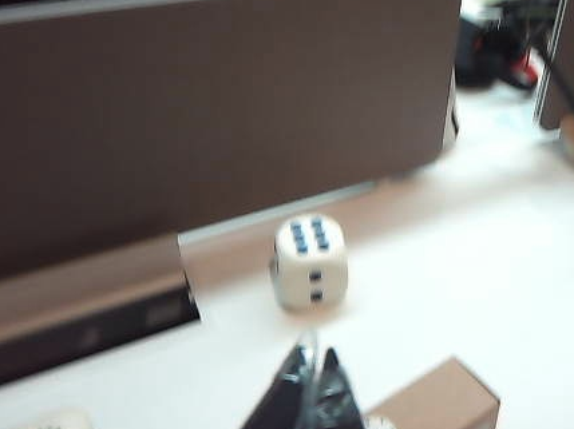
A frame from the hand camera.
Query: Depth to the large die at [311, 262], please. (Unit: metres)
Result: 0.709 metres, roughly.
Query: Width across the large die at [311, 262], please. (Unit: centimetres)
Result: Around 9.0 centimetres, I'd say.
